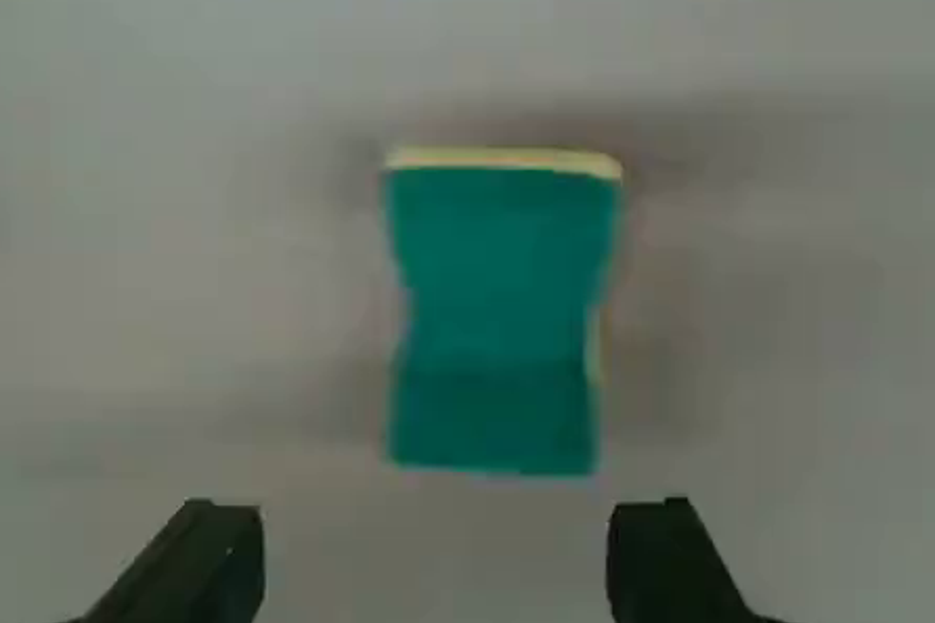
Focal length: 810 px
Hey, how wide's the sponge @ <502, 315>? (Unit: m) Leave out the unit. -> 0.058
